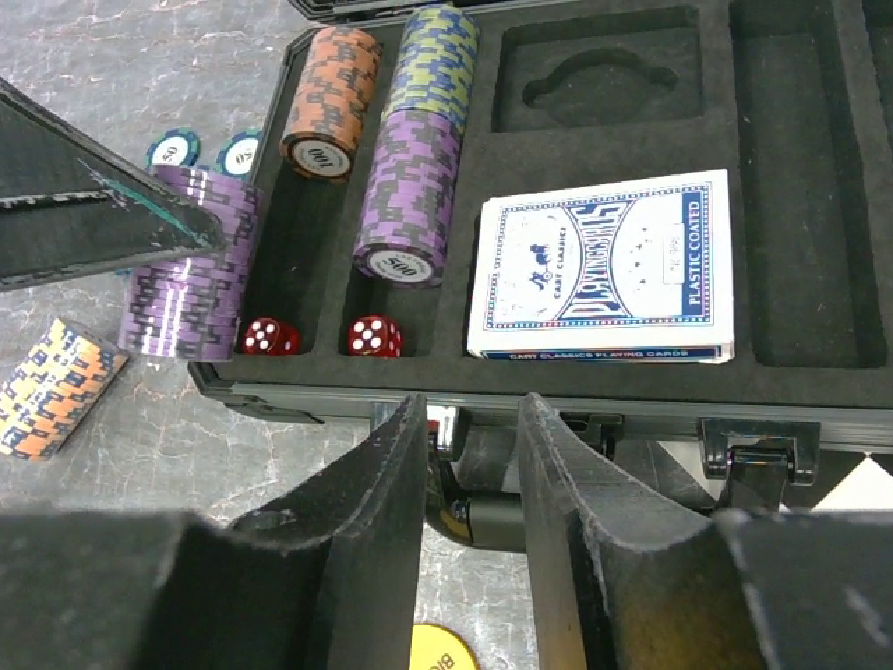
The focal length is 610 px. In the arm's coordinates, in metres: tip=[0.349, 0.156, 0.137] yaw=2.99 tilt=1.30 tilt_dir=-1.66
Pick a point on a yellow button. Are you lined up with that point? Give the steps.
Yellow button: pixel (438, 642)
Going straight down, the gripper lands at: (517, 458)
Gap right in the image ≈ -0.044 m
Gap up in the image ≈ -0.061 m
Image right, in the arm's axes = (cos(yaw), sin(yaw)) = (cos(2.99), sin(2.99)) = (-0.989, 0.151)
Image up, in the arm's axes = (-sin(yaw), cos(yaw)) = (-0.151, -0.989)
Move = gap right × image right + gap up × image up = -0.044 × (-0.989, 0.151) + (-0.061) × (-0.151, -0.989) = (0.053, 0.054) m
Target = tip + move = (0.349, 0.156) + (0.053, 0.054) = (0.402, 0.210) m
Distance to move = √(0.053² + 0.054²) = 0.076 m
Lined up (within 0.02 m)? 0.076 ≥ 0.02, so no
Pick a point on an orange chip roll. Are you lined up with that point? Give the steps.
Orange chip roll: pixel (31, 415)
Going straight down, the gripper lands at: (517, 458)
Gap right in the image ≈ -0.252 m
Gap up in the image ≈ 0.039 m
Image right, in the arm's axes = (cos(yaw), sin(yaw)) = (cos(2.99), sin(2.99)) = (-0.989, 0.151)
Image up, in the arm's axes = (-sin(yaw), cos(yaw)) = (-0.151, -0.989)
Move = gap right × image right + gap up × image up = -0.252 × (-0.989, 0.151) + 0.039 × (-0.151, -0.989) = (0.243, -0.077) m
Target = tip + move = (0.349, 0.156) + (0.243, -0.077) = (0.592, 0.079) m
Distance to move = √(0.243² + (-0.077)²) = 0.255 m
Lined up (within 0.02 m)? 0.255 ≥ 0.02, so no
